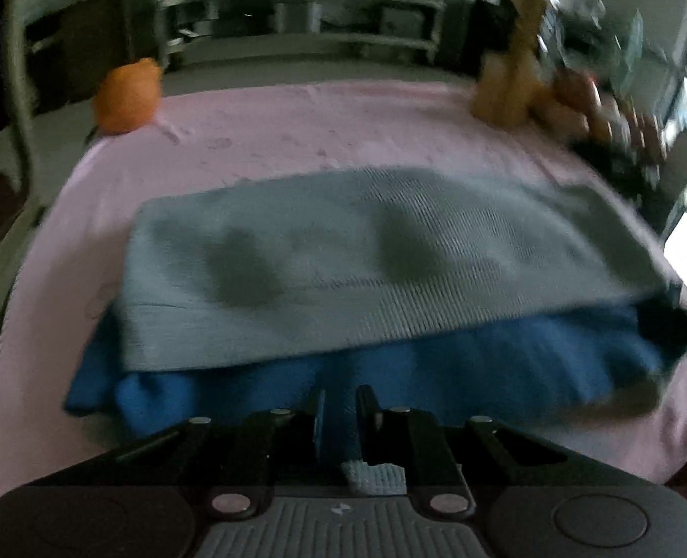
Roughly how far is the pink cloth at pixel (290,119) from point (607,395) in the actual scene?
437 mm
How far away from the viewer does the pink cloth at pixel (290,119) sit?
432 mm
quick q: point (506,503) farther from cam than point (622,264)? Write 1 for yes and 0 for no.
0
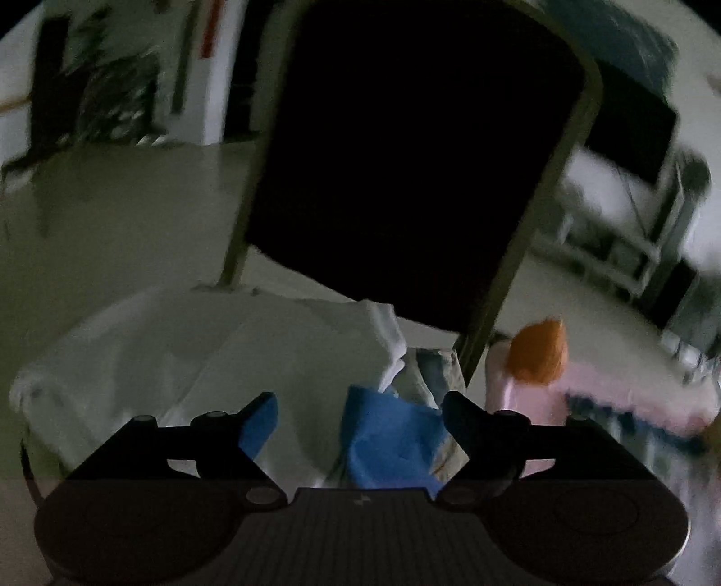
Roughly how far is point (190,191) from point (205,267) in the actual scene?
964 mm
How far away from the viewer does point (190,191) sit?
1833 mm
quick q: point (515,237) farther from cam than point (622,233)? Write 1 for yes and 0 for no.
0
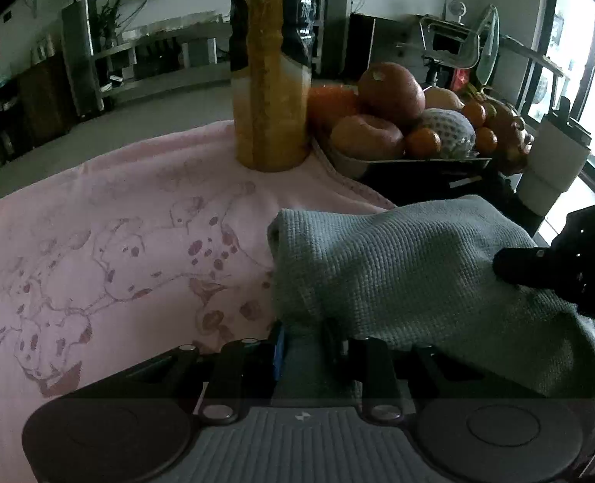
Roughly how far is point (224,157) from the pink patterned blanket at pixel (120,235) in the actual scene?
118 mm
How far away from the viewer does the folded grey waffle-knit cloth at pixel (410,266) sit?
122 mm
quick q: the pink patterned blanket at pixel (120,235) farther from cam than point (155,85)? Write 1 for yes and 0 for no.
0
